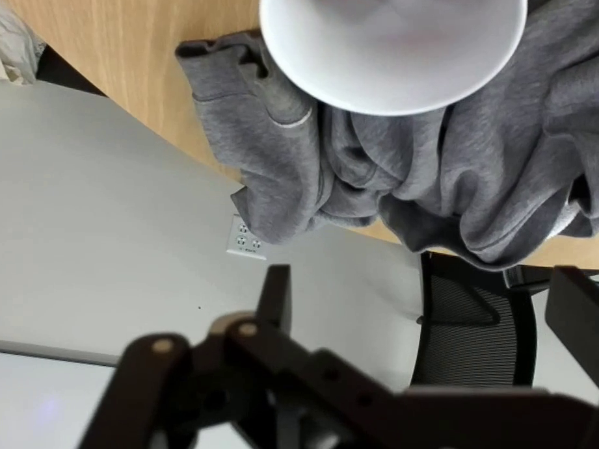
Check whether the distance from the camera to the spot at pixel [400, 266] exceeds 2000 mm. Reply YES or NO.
NO.
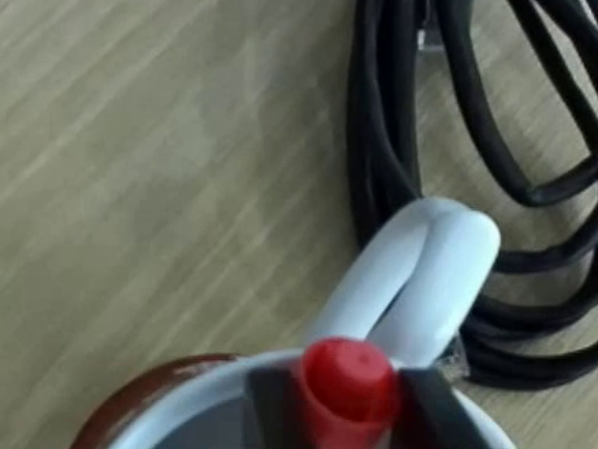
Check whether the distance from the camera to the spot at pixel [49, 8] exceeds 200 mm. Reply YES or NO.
YES.
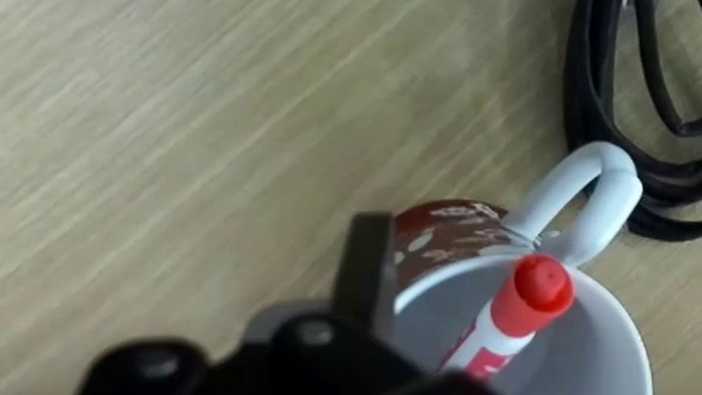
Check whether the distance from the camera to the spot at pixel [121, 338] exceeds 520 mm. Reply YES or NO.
NO.
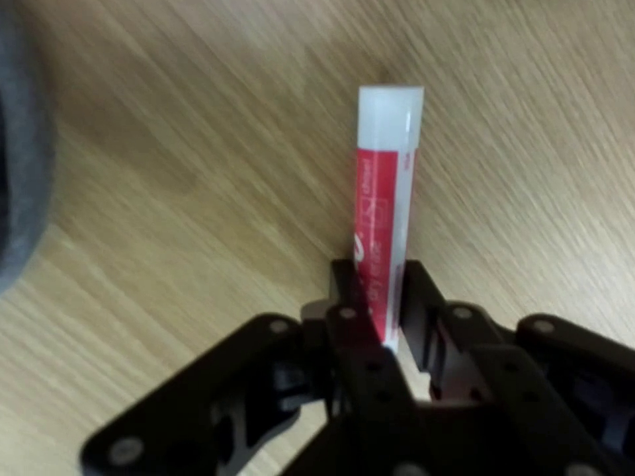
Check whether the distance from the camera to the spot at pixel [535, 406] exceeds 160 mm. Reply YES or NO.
NO.
